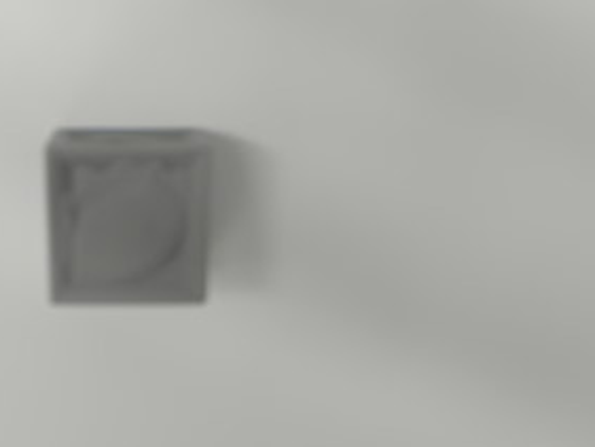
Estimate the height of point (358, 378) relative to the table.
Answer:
0.0 centimetres.
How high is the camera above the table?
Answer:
40.7 centimetres.
